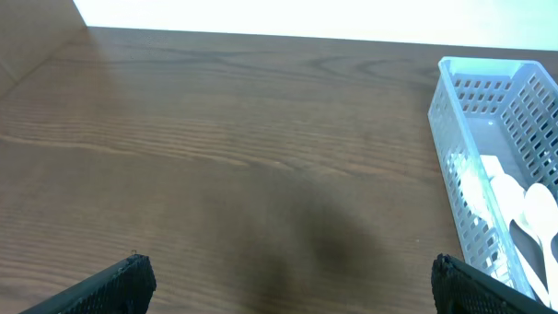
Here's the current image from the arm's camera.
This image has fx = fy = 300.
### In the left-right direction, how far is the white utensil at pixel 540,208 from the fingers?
Right by 10.9 in.

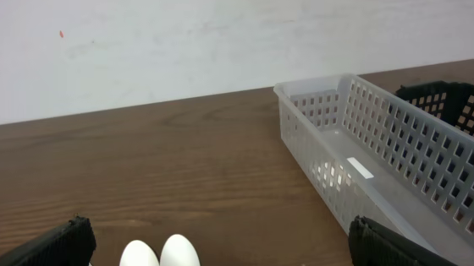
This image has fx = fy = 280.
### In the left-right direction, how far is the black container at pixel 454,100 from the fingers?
Right by 12.9 in.

